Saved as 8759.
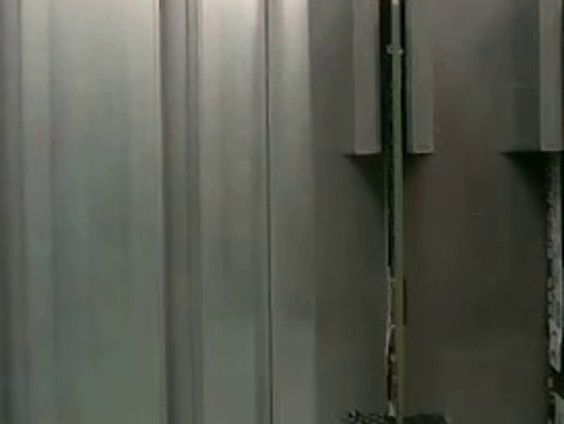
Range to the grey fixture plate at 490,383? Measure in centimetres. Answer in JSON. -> {"answer_cm": 18.0}
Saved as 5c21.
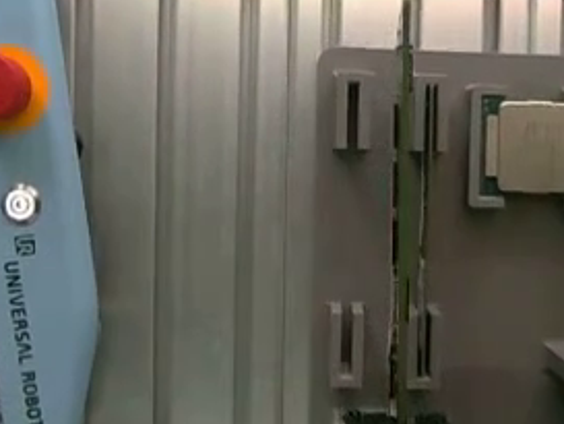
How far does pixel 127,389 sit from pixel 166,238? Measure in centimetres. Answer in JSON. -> {"answer_cm": 7.7}
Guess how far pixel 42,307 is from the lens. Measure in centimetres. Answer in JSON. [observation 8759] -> {"answer_cm": 19.7}
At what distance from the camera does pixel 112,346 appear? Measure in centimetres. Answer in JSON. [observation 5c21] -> {"answer_cm": 41.2}
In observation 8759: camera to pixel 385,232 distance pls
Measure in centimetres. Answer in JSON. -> {"answer_cm": 17.9}
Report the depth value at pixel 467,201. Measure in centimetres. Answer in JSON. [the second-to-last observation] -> {"answer_cm": 17.8}
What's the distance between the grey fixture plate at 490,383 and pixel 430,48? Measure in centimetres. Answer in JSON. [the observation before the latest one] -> {"answer_cm": 7.6}
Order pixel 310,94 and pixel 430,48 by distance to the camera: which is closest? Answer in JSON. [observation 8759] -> {"answer": "pixel 430,48"}
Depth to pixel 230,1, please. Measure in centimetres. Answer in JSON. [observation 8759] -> {"answer_cm": 18.9}
